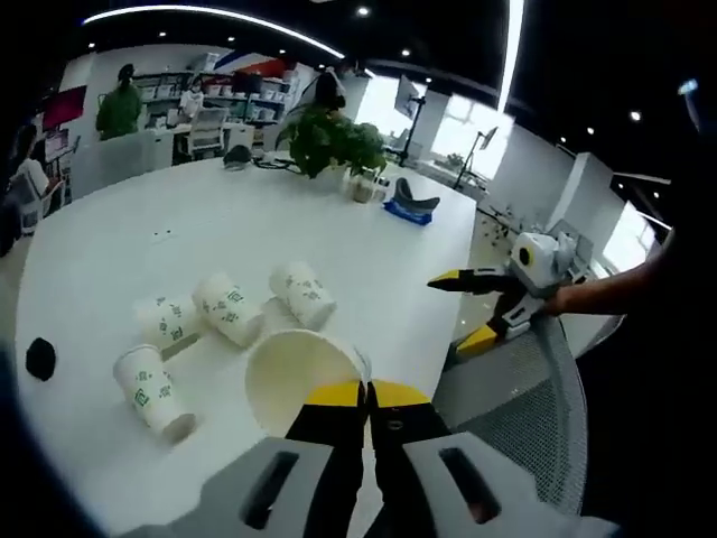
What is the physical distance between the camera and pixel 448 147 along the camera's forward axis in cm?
472.5

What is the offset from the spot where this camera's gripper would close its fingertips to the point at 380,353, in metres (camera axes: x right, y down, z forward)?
(0.026, 0.070, 0.199)

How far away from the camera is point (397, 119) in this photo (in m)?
4.71

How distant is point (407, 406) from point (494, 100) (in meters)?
6.15

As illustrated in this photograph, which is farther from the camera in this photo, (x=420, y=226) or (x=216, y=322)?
(x=420, y=226)

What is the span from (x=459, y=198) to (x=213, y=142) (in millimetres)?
2732

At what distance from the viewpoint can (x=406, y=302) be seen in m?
0.43

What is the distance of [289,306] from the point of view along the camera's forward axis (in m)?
0.31

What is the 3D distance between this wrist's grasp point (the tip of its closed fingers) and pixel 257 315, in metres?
0.18

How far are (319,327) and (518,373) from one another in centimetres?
28.3

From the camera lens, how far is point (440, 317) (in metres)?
0.42

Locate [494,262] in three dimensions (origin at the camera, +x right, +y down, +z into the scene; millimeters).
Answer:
(1786, -83, 2896)

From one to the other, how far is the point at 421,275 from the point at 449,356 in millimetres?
211

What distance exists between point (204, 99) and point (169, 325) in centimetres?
530.5

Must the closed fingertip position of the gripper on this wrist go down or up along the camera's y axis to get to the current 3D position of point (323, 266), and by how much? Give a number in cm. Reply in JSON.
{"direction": "up", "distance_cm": 5.6}

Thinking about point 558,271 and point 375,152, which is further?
point 375,152

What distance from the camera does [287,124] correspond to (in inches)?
27.22

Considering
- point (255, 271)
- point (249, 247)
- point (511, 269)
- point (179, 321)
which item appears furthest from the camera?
point (249, 247)

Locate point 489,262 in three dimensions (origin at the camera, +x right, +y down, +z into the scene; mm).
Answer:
(1659, -81, 2841)

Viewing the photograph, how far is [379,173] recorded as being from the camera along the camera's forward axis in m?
0.80

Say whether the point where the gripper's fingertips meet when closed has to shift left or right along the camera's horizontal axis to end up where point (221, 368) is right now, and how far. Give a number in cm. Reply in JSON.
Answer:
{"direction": "left", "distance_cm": 16.9}

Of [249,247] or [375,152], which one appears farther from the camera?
[375,152]

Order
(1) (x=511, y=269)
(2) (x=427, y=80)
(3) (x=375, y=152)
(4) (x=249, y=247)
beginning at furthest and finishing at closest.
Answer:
(2) (x=427, y=80) > (3) (x=375, y=152) > (4) (x=249, y=247) > (1) (x=511, y=269)

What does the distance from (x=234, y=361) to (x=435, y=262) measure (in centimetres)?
50.9

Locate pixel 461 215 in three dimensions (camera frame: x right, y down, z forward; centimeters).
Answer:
(48.7, -26.6, 110.0)

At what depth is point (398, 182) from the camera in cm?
80.0

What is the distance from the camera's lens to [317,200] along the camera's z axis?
73.0 centimetres
